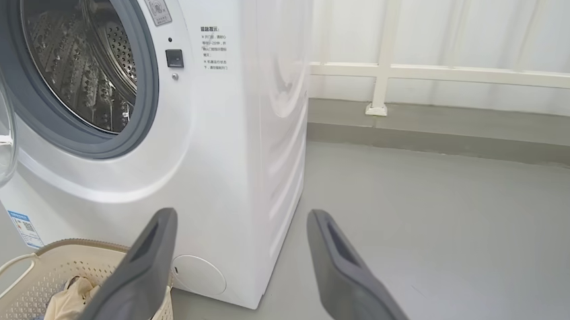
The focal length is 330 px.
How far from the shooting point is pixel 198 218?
51.2cm

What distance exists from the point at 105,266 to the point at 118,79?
0.443 metres

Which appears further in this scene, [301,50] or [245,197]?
[301,50]

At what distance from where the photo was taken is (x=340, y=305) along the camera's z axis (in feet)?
0.273

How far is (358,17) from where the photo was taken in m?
1.274

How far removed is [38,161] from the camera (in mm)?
568

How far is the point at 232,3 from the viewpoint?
1.167 ft

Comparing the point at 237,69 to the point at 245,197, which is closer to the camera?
the point at 237,69

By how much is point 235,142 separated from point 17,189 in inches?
20.44

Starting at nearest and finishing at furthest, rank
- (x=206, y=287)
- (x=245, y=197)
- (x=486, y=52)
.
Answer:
(x=245, y=197)
(x=206, y=287)
(x=486, y=52)

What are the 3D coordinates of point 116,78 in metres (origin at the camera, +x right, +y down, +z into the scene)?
(-0.406, -0.198, 0.765)

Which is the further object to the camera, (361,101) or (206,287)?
(361,101)

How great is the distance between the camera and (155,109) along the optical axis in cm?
46.1

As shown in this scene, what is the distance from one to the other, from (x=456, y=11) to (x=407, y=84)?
28.7cm

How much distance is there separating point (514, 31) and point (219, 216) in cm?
115.4

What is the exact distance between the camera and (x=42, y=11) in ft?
1.977

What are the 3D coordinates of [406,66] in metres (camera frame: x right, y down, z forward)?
(0.415, -0.324, 1.267)

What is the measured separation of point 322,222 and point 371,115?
1.269 metres

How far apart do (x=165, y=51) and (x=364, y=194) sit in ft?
2.364

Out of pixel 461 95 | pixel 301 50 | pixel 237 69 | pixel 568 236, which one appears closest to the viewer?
pixel 237 69

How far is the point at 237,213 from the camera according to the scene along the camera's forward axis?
1.597 ft

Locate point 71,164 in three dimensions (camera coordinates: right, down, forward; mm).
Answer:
(-387, 5, 553)

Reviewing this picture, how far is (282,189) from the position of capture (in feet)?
2.244
